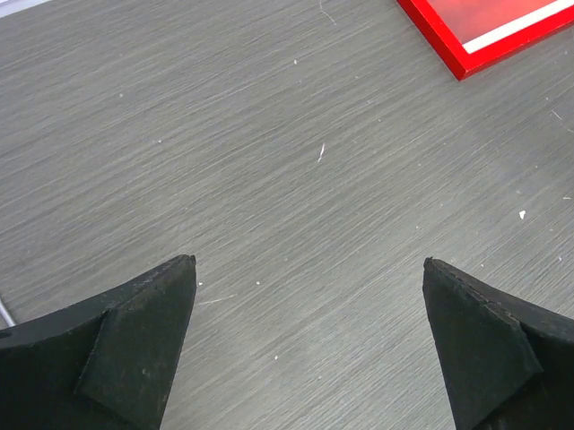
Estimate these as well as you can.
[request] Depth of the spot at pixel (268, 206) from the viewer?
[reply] From the lens, the spot at pixel (268, 206) is about 41.2 cm away.
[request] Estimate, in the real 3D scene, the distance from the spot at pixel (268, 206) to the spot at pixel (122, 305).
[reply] Taking depth into account, the spot at pixel (268, 206) and the spot at pixel (122, 305) are 31.7 cm apart.
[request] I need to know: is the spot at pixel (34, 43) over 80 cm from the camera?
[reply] No
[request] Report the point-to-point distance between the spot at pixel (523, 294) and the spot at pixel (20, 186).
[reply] The spot at pixel (523, 294) and the spot at pixel (20, 186) sit about 53.3 cm from each other.
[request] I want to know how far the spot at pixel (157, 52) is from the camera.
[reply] The range from the camera to the spot at pixel (157, 52) is 46.2 cm.
